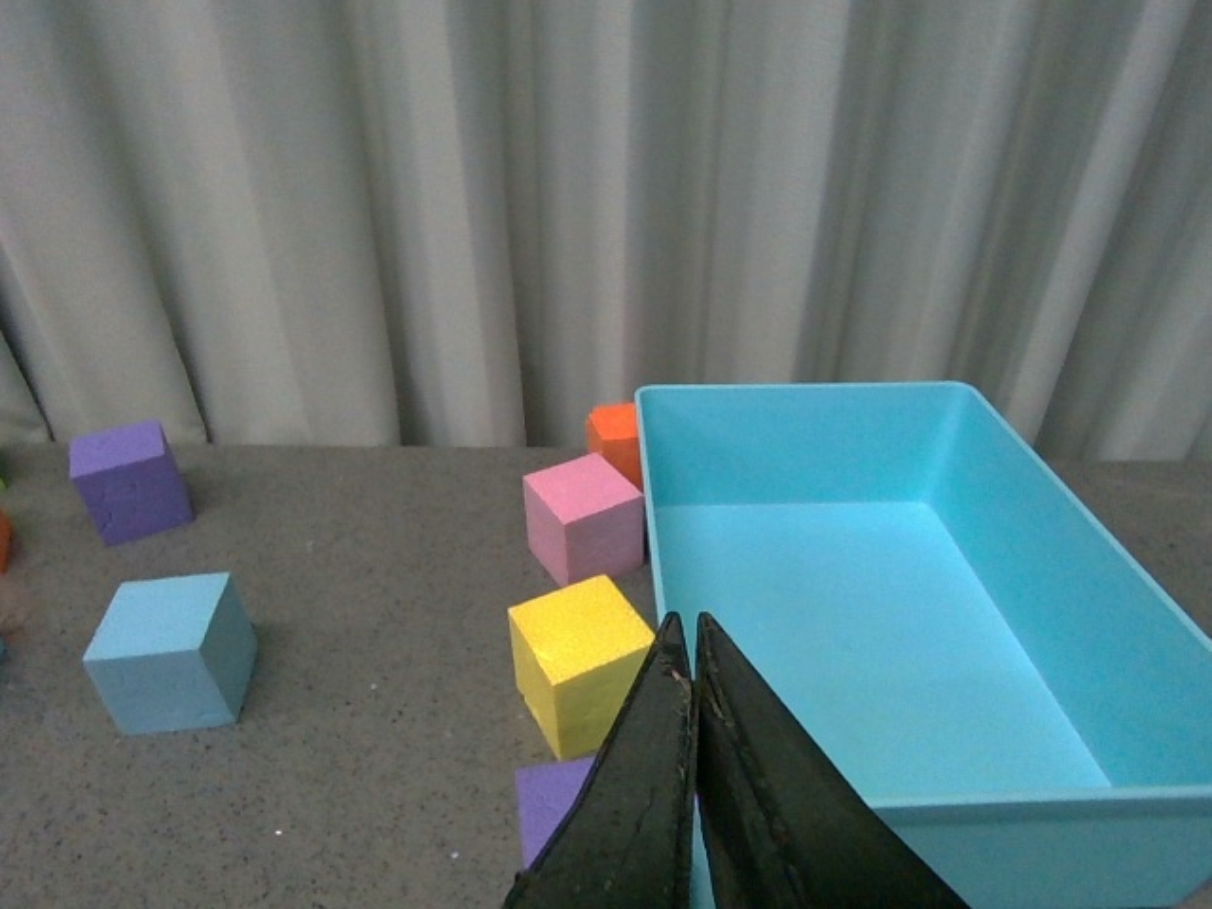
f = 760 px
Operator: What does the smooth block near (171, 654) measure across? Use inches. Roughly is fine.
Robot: 3 in, roughly.
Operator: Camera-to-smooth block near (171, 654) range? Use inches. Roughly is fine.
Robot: It's 15 in away.
